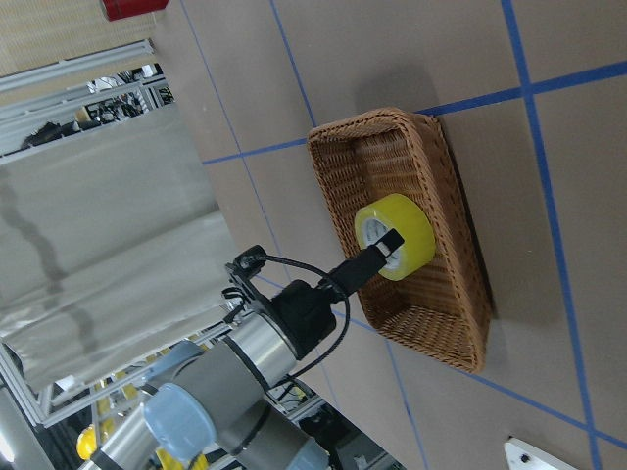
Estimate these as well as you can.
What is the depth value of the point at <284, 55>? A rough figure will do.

Roughly 29 inches from the viewpoint.

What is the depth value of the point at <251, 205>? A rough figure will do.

Roughly 48 inches from the viewpoint.

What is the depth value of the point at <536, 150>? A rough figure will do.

Roughly 17 inches from the viewpoint.

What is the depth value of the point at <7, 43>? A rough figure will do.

Roughly 61 inches from the viewpoint.

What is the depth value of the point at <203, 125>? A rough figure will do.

Roughly 51 inches from the viewpoint.

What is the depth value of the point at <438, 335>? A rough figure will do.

Roughly 25 inches from the viewpoint.

